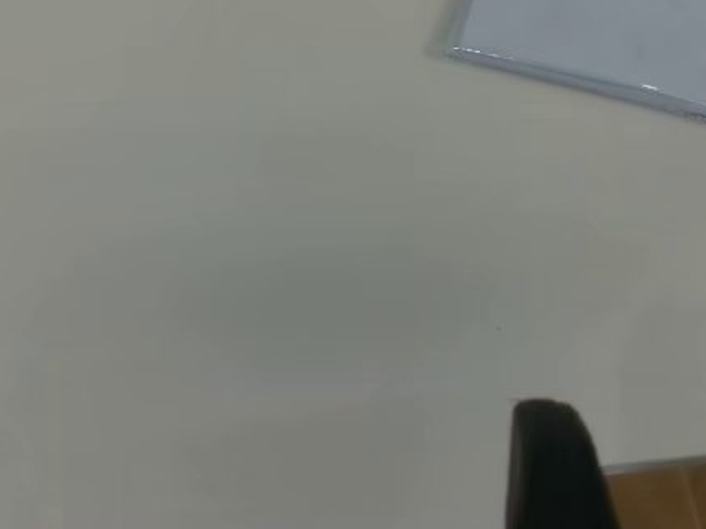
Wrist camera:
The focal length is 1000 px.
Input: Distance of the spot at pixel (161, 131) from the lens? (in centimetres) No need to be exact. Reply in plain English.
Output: The distance between the lens and the spot at pixel (161, 131) is 54 centimetres.
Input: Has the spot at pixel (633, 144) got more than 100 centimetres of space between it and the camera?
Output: No.
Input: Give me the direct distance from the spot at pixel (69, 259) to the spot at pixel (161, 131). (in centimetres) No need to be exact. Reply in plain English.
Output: The direct distance between the spot at pixel (69, 259) and the spot at pixel (161, 131) works out to 8 centimetres.
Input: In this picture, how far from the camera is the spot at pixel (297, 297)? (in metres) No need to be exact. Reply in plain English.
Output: The z-distance from the camera to the spot at pixel (297, 297) is 0.50 metres.
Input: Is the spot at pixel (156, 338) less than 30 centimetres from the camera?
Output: No.
